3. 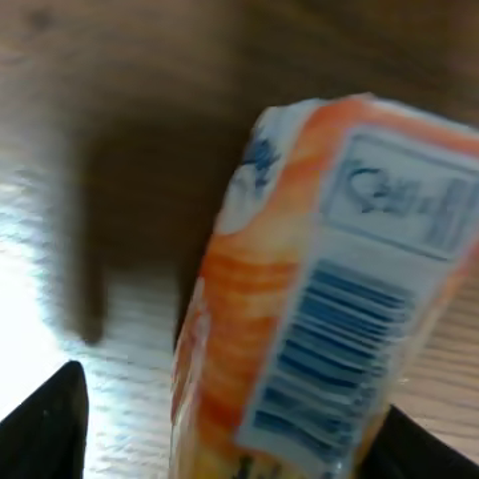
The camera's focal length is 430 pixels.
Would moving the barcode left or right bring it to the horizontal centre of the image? Left.
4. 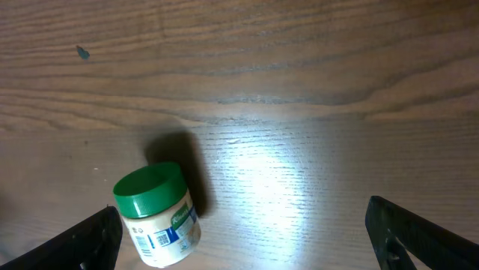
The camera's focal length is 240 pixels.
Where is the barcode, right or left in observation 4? Left.
